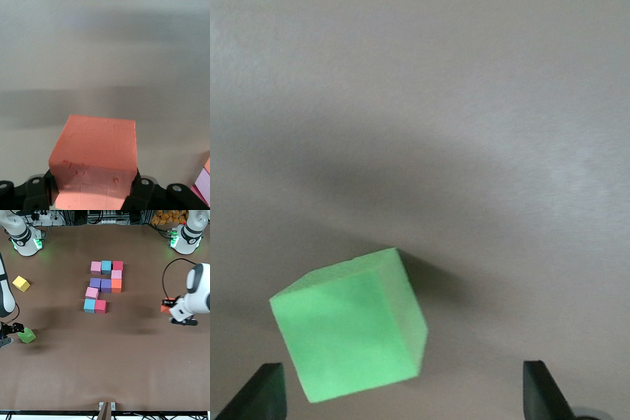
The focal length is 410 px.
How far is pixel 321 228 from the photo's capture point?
0.857 ft

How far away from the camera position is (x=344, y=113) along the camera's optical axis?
0.25 metres

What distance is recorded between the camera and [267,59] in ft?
0.84

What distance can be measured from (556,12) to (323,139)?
0.511 ft

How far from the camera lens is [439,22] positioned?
238mm

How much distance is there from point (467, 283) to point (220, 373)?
18.5 cm

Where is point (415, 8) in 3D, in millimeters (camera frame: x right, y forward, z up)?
(-3, 240, 118)

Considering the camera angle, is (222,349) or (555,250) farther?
(222,349)

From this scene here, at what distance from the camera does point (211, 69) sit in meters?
0.26

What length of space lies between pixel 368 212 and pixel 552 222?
0.371 ft

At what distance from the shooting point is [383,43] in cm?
24.4

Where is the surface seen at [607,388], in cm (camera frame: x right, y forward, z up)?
(11.8, 24.6, -11.2)

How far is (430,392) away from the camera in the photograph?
262mm

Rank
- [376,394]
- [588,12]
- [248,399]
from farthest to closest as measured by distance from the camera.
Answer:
[376,394], [588,12], [248,399]

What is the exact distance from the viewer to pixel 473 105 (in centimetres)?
24.0

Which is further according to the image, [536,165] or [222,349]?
[222,349]

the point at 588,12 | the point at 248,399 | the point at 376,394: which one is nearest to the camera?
the point at 248,399

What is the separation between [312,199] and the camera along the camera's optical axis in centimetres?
26.0

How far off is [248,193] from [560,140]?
7.80 inches

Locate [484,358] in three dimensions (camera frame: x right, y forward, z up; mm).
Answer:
(41, 255, -95)

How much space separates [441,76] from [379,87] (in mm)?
38

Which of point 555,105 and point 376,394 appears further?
point 376,394
